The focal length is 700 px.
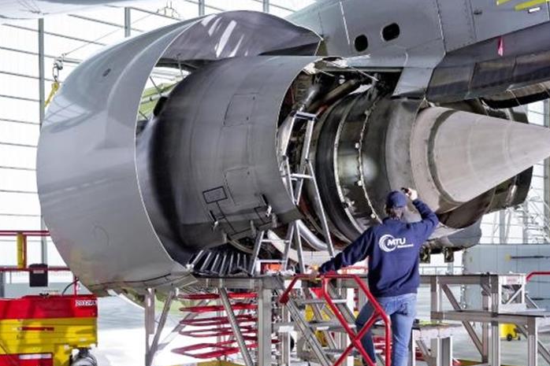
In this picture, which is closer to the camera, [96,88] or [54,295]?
[96,88]

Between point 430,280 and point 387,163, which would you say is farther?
point 430,280

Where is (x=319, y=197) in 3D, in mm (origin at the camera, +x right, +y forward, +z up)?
(419, 6552, -141)

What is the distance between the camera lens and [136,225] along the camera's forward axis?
19.7ft

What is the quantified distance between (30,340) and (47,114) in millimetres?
2989

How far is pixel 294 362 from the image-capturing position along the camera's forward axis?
8.90m

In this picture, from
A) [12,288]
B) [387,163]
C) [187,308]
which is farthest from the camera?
[12,288]

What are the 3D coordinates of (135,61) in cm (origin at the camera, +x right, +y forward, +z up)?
(-127, 634, 112)

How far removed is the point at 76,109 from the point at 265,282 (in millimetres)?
2493

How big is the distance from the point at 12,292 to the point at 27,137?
5.72 meters

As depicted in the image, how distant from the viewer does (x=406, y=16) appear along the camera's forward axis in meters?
5.89

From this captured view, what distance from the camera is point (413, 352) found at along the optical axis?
19.3ft

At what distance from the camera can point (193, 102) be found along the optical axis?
6.96 meters

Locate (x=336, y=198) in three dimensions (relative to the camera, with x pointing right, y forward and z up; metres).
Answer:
(0.58, 6.53, -0.15)

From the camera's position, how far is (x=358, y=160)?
6369mm

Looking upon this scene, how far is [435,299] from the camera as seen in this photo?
831 centimetres

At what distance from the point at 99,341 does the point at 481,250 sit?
9.83 m

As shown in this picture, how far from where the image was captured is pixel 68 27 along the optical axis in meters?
25.7

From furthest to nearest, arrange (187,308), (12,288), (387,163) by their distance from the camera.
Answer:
(12,288)
(187,308)
(387,163)

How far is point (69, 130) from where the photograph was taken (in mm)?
6617

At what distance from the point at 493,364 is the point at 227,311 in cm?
323

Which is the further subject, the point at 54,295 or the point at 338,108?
the point at 54,295

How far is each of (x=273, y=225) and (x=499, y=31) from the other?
245 centimetres
